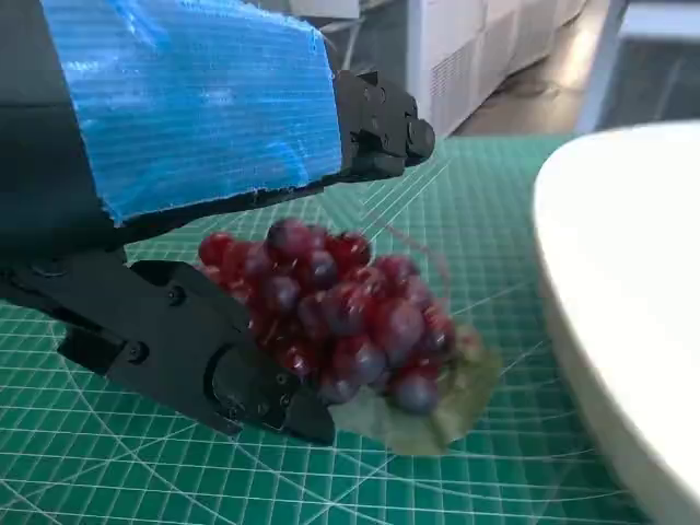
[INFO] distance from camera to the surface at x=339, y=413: 170 millimetres
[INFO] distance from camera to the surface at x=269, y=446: 165 millimetres
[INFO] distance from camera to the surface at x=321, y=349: 150 millimetres
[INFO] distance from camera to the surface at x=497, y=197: 297 millimetres
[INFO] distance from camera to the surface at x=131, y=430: 174 millimetres
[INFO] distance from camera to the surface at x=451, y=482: 150 millimetres
